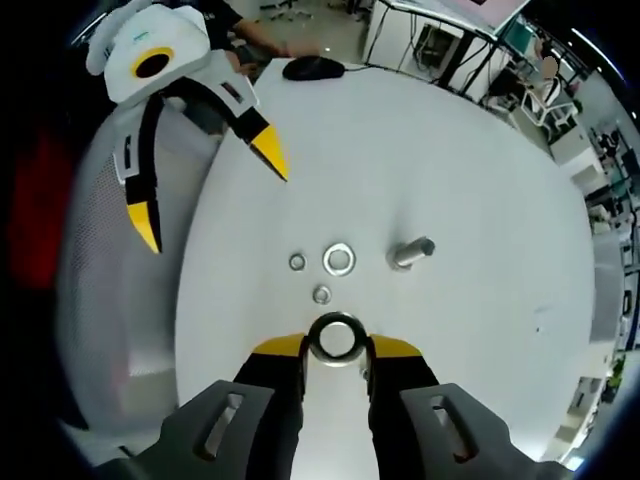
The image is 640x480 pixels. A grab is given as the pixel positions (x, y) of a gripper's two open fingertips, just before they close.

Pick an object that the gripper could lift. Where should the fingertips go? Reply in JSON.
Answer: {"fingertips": [[404, 233], [417, 272]]}

